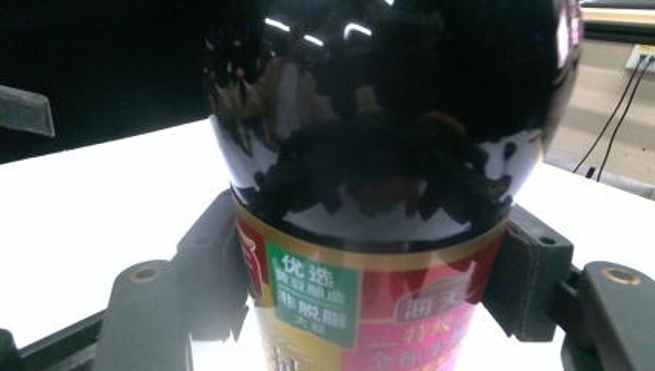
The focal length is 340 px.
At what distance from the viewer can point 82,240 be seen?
0.25m

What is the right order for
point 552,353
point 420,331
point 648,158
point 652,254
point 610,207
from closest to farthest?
point 420,331, point 552,353, point 652,254, point 610,207, point 648,158

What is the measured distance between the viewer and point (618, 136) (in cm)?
108.6

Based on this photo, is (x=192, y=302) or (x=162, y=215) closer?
(x=192, y=302)

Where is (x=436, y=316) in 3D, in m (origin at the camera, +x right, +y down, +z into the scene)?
(0.017, 0.021, 0.053)

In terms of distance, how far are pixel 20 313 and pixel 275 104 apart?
0.25 metres

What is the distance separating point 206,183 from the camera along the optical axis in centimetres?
32.3

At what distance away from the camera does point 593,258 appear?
0.769 feet

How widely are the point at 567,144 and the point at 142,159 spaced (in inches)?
53.45

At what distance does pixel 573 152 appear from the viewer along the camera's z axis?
1.19 meters

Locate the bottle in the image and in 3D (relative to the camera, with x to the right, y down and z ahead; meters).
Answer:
[386,146], at (0.007, -0.004, 0.037)

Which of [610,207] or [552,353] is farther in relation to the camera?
[610,207]

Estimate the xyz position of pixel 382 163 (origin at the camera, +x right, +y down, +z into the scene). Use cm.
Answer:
(0.6, -0.2, 3.7)

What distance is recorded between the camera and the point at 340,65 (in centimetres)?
3.4

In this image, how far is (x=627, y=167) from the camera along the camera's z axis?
3.616ft

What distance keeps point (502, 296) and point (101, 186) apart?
0.35 metres

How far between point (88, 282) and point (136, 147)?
22.0 centimetres

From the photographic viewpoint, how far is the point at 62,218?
27.5 centimetres
